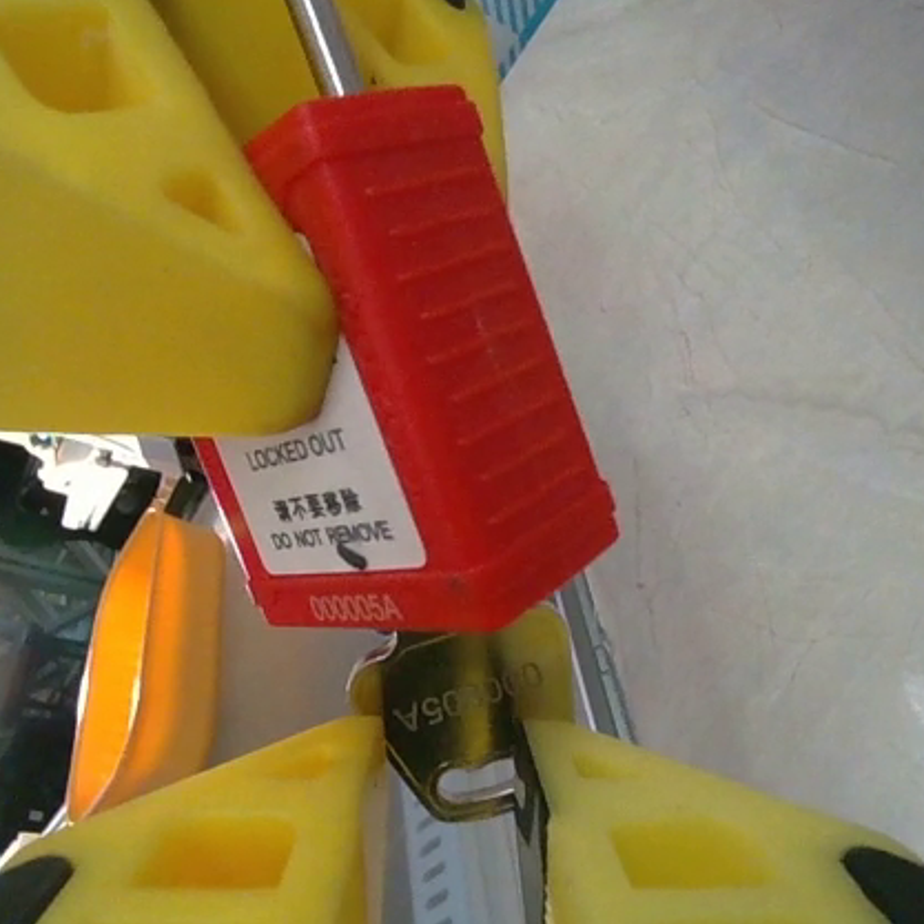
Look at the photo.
<question>Please say distance from gripper finger tip until the red padlock.
[1] 1 in [2] 2 in</question>
<answer>2</answer>
